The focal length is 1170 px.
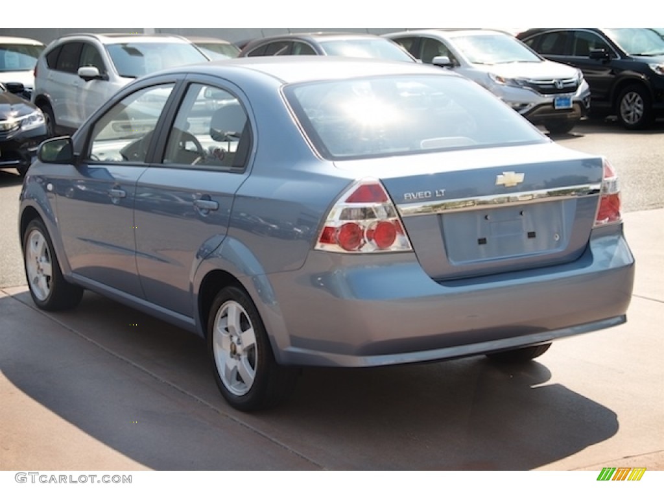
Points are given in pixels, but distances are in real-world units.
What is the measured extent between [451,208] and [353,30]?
88.8 ft

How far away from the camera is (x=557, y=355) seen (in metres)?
6.31

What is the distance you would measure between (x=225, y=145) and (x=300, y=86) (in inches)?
17.9

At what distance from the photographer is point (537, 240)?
5039mm

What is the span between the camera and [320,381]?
5.90 metres

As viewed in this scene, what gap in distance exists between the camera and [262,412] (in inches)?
211

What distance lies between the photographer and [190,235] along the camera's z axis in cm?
560

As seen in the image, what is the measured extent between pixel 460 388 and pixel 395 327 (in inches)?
47.3

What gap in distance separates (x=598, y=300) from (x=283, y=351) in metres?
1.41

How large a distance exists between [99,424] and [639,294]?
152 inches

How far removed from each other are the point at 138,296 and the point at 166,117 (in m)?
0.98

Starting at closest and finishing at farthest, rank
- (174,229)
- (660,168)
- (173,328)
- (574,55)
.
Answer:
(174,229)
(173,328)
(660,168)
(574,55)

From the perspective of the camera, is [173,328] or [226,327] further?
[173,328]

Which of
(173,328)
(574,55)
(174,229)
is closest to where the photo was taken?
(174,229)

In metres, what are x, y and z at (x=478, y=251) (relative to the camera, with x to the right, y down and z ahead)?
(0.61, 0.01, 4.90)

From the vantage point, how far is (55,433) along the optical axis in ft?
17.1

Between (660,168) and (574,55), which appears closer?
(660,168)

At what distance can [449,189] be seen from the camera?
15.8 feet

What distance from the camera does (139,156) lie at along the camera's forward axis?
247 inches

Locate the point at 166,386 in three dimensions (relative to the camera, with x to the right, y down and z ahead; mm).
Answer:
(-827, 687, 5863)

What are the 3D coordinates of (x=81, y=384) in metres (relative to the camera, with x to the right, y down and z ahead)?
(-1.27, 0.68, 5.92)

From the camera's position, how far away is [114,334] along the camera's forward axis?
6891 millimetres

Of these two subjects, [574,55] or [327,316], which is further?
[574,55]
